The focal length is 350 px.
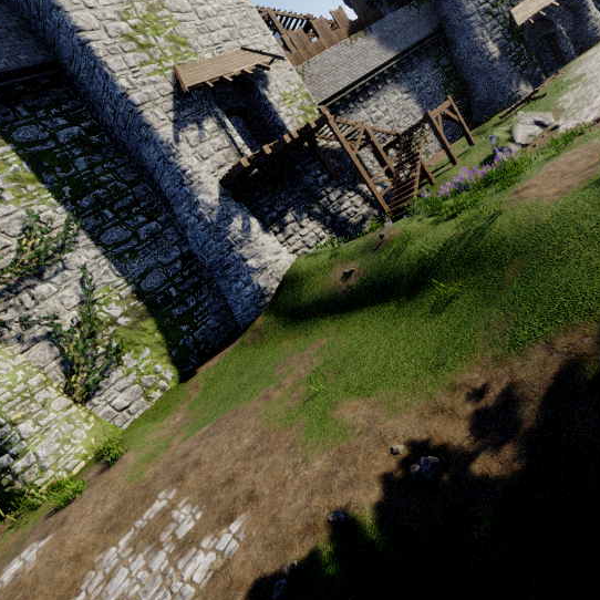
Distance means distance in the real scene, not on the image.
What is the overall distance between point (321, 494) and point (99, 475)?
335 inches

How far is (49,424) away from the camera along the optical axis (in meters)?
12.2

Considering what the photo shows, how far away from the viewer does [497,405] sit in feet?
15.2

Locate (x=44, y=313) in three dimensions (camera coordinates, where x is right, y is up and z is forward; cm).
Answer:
(-961, -49, 1351)

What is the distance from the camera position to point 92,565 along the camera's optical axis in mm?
7478

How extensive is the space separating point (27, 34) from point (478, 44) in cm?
2785

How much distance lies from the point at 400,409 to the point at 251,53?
1825 centimetres

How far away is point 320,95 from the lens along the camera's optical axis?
874 inches

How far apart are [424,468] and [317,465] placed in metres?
2.02

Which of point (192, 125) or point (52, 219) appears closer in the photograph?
point (52, 219)

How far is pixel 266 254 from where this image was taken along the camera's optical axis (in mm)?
15182

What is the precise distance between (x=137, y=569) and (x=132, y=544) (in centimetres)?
92

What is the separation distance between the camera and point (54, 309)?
1370 cm

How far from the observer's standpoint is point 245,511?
607cm

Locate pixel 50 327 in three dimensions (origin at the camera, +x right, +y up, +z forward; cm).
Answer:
(-926, -98, 1333)

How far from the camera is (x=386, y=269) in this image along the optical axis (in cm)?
1014

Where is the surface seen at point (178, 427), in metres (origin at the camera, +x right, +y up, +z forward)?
(-4.00, -4.20, 11.96)

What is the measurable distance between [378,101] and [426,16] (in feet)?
27.7

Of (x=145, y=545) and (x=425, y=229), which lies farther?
(x=425, y=229)

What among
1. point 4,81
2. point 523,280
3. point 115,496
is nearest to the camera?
point 523,280

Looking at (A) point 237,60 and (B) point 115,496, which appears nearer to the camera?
(B) point 115,496

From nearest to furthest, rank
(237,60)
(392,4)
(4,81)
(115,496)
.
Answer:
(115,496)
(4,81)
(237,60)
(392,4)

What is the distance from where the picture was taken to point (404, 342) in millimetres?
7822
